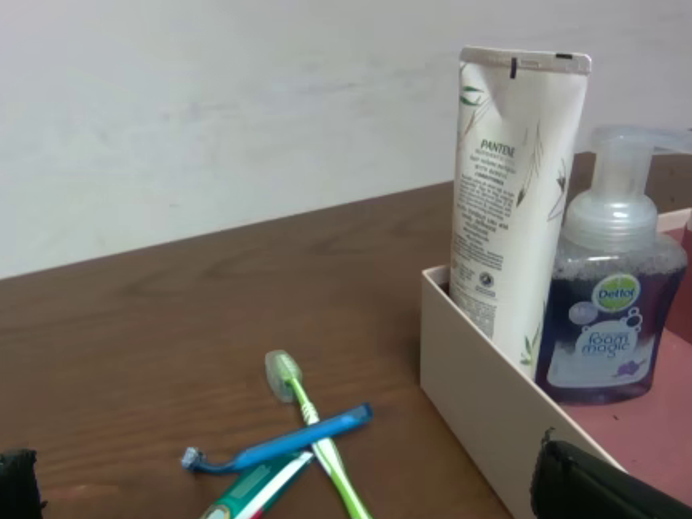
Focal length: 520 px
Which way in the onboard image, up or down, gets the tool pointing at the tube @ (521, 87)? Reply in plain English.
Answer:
Up, in its own frame.
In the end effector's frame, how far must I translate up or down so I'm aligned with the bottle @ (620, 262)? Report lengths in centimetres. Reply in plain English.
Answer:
Move the gripper 3.5 centimetres down.
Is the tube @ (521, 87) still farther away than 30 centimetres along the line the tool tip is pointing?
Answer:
no
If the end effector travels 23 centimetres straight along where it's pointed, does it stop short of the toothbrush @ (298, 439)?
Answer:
no
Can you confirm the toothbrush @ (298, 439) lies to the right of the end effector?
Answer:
yes
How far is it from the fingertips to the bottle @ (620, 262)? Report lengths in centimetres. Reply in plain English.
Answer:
Distance is 26.0 centimetres.
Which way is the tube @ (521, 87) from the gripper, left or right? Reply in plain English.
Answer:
Right!
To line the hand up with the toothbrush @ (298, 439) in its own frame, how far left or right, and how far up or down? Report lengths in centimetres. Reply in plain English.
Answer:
You'd move 1.3 centimetres right and 14.7 centimetres down.
